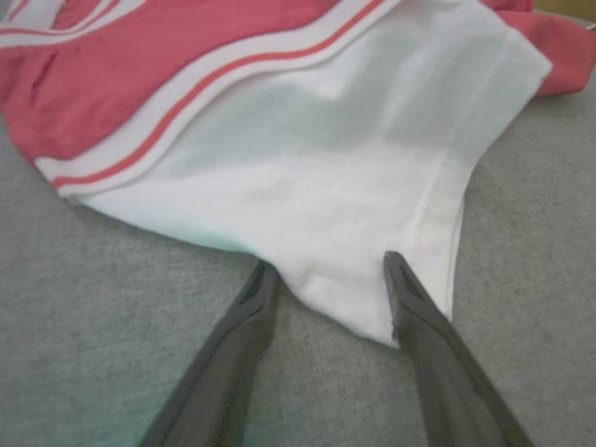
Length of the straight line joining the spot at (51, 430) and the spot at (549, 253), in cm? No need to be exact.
I get 17cm.
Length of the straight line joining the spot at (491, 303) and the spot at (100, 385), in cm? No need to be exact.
I get 12cm.
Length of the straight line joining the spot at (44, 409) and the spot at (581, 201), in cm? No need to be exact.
I get 22cm.
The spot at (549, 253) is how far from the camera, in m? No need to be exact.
It's roughly 0.12m from the lens.
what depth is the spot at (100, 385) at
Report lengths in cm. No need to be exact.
I'd say 8cm.
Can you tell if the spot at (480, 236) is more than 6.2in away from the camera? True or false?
False
